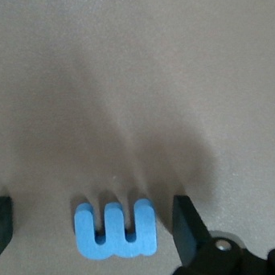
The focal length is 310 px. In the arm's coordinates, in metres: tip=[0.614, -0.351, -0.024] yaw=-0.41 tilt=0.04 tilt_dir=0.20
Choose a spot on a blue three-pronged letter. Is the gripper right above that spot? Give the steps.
Blue three-pronged letter: pixel (116, 230)
Spot straight below the gripper: (92, 216)
Error right in the image: about 0.012 m
Error up in the image: about 0.004 m
Image right, in the arm's axes = (cos(yaw), sin(yaw)) = (cos(-0.41), sin(-0.41)) = (0.917, -0.399)
Image up, in the arm's axes = (-sin(yaw), cos(yaw)) = (0.399, 0.917)
Move = error right * image right + error up * image up = 0.012 * (0.917, -0.399) + 0.004 * (0.399, 0.917) = (0.013, -0.001) m
Goal = tip + move = (0.614, -0.351) + (0.013, -0.001) = (0.627, -0.352) m
Distance to move = sqrt(0.013^2 + (-0.001)^2) = 0.013 m
Lined up (within 0.02 m)? 0.013 < 0.02, so yes
